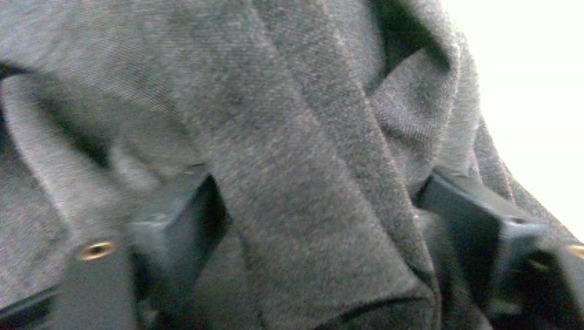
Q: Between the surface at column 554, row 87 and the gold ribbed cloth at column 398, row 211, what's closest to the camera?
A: I don't see the gold ribbed cloth anywhere in the frame.
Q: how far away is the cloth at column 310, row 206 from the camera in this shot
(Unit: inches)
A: 2.8 in or so.
